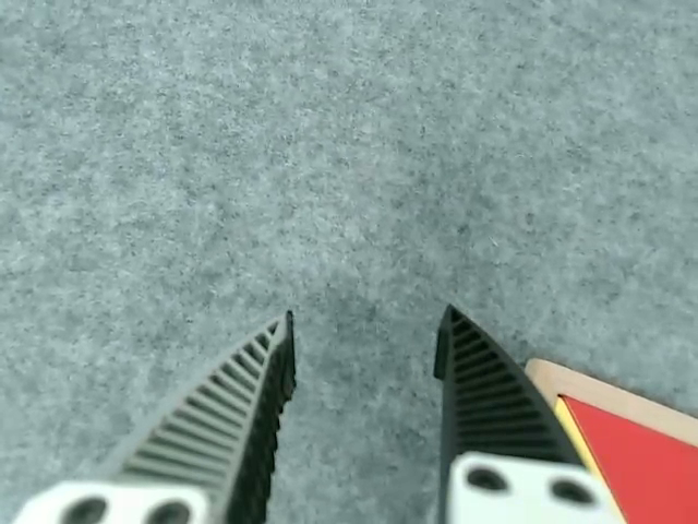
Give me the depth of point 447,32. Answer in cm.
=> 19.8 centimeters
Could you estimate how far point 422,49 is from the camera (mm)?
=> 194 millimeters
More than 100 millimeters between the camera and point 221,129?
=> Yes
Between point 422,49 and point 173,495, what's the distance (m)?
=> 0.178 meters
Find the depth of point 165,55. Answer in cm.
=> 17.7 centimeters
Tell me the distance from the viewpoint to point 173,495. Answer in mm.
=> 69 millimeters
